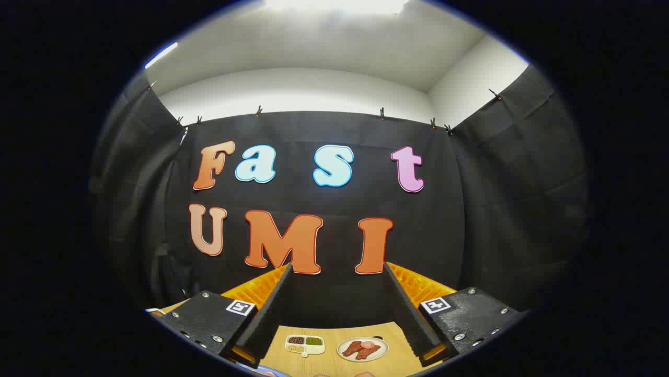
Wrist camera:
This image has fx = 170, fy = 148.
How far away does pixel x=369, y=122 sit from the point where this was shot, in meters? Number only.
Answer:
0.795
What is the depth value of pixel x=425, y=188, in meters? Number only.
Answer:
0.693
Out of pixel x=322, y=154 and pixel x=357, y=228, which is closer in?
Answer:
pixel x=357, y=228
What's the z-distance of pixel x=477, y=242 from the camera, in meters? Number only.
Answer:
0.576
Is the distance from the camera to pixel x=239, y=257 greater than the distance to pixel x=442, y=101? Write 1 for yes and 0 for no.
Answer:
0
